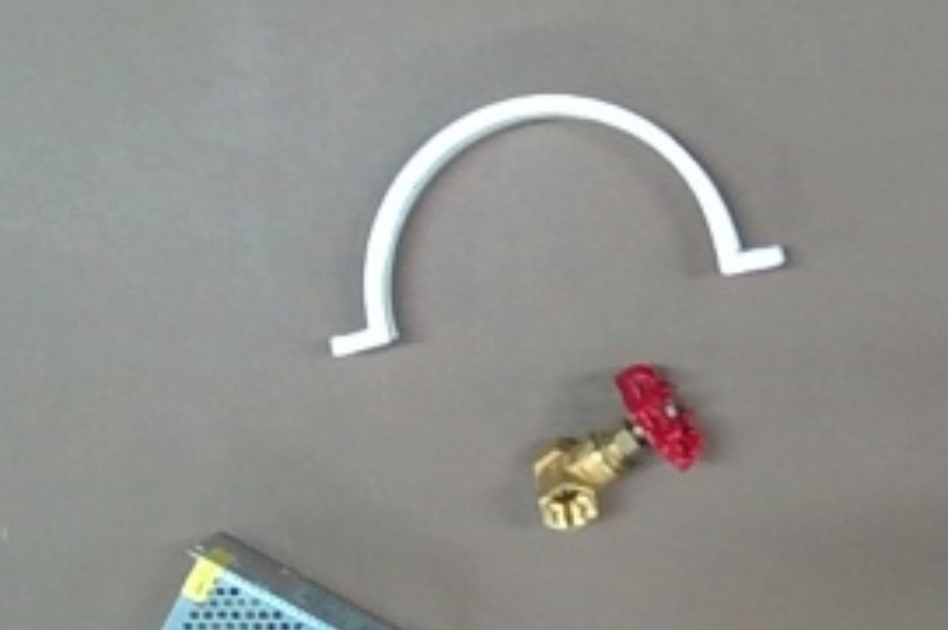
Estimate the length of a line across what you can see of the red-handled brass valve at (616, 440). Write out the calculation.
Real span: about 7.4 cm
Endpoints: (535, 486), (679, 406)
Apparent span = sqrt((679 - 535)^2 + (486 - 406)^2) = 165 px
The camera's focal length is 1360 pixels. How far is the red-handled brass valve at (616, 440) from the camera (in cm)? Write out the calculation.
Distance = focal length * real span / apparent span = 1360 * 7.4 / 165 = 61.0 cm
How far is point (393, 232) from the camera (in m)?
0.591
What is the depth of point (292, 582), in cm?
61.0
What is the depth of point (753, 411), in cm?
61.2
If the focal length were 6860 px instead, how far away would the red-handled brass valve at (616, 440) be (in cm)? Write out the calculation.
Distance = focal length * real span / apparent span = 6860 * 7.4 / 165 = 307.7 cm
